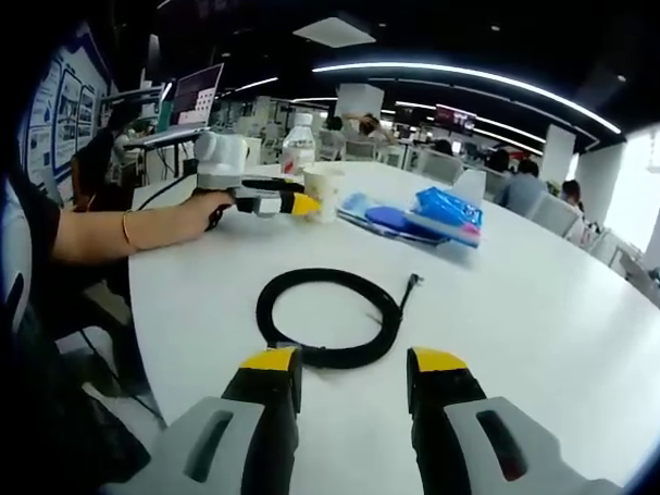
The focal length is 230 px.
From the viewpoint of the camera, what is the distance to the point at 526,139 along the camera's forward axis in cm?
351.8

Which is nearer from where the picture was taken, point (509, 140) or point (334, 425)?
point (334, 425)

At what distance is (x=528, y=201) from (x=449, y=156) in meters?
1.560

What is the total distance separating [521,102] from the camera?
2948 millimetres

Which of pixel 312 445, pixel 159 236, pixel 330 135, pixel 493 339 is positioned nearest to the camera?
pixel 312 445

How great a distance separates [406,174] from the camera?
1.056m

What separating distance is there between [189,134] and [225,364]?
770mm

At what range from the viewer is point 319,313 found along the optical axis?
20.8 cm

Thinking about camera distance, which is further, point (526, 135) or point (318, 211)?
point (526, 135)

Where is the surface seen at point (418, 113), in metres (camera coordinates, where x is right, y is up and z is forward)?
(1.416, 2.239, 3.162)

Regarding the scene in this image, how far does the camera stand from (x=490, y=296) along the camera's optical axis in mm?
249

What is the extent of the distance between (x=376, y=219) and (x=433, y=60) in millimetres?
4517

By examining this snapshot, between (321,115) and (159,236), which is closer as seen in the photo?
(159,236)

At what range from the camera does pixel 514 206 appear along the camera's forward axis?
1084mm

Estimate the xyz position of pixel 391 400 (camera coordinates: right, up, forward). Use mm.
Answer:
(42, -110, 134)

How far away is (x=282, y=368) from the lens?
8.7cm

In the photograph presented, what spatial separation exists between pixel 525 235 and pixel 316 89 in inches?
234.52

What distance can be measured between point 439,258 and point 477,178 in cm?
15.1

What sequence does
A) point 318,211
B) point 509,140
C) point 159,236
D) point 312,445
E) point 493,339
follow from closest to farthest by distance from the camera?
1. point 312,445
2. point 493,339
3. point 159,236
4. point 318,211
5. point 509,140

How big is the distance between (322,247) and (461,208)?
22.5 cm

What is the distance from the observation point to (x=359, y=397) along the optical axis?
0.446 feet

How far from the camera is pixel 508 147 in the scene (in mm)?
3916

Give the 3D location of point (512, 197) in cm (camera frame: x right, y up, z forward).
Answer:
(116.8, 33.0, 111.8)
